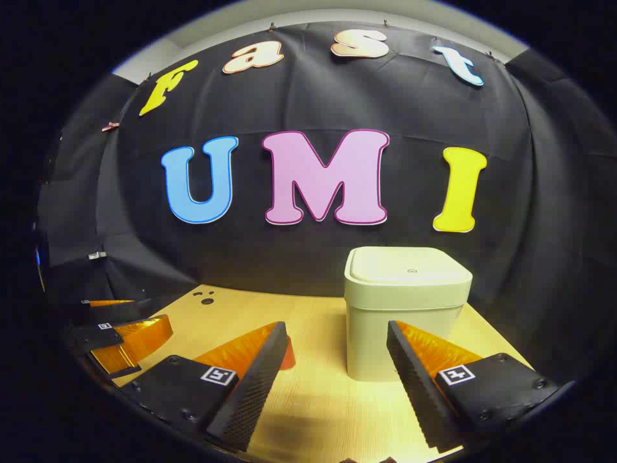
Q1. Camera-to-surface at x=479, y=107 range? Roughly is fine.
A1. 365 millimeters

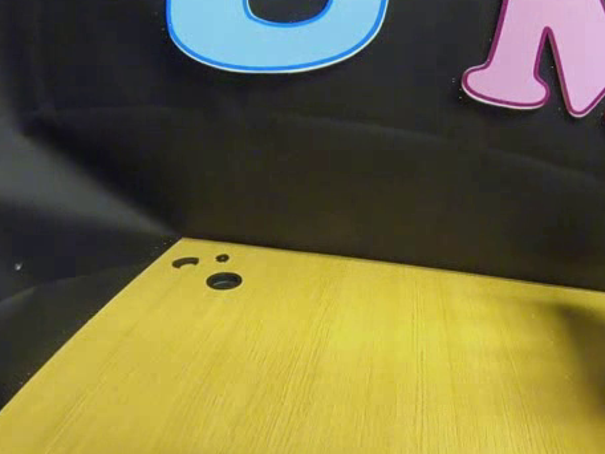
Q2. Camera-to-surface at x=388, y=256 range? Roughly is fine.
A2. 654 millimeters

